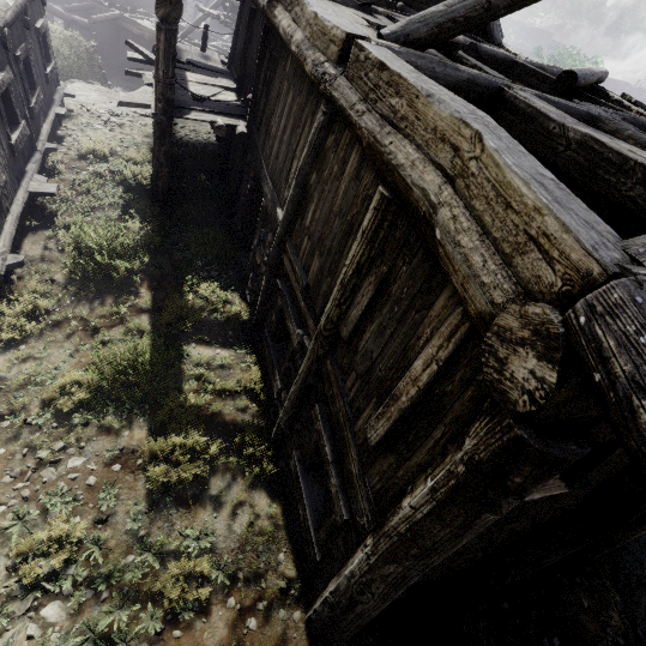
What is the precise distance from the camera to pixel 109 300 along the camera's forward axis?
784cm

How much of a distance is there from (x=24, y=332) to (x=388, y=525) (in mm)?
6866

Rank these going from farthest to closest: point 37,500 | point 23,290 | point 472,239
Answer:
point 23,290 → point 37,500 → point 472,239

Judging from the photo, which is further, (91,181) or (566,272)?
(91,181)

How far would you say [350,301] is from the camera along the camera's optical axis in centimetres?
436

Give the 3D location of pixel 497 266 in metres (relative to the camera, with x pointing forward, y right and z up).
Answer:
(2.45, 1.12, 0.36)

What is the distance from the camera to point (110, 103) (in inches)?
568

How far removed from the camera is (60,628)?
14.7 feet

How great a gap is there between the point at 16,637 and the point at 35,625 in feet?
0.58

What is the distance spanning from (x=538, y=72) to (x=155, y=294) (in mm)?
10726

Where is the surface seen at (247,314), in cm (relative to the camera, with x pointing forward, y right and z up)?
(857, -169, 20)

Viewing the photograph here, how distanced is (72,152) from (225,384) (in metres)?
9.23

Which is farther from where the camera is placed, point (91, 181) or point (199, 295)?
point (91, 181)

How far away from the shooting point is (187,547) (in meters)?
5.36

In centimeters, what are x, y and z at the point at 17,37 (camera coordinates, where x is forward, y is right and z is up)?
(881, -725, 677)

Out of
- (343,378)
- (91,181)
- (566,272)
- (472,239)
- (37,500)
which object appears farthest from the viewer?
(91,181)

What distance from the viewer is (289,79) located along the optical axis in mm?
6945

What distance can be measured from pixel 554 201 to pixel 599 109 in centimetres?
615

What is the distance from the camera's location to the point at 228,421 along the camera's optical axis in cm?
678

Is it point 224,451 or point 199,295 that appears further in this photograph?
point 199,295

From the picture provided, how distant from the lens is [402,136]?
3557 mm

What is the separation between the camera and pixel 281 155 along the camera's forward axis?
716 centimetres

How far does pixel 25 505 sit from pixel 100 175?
29.6 feet
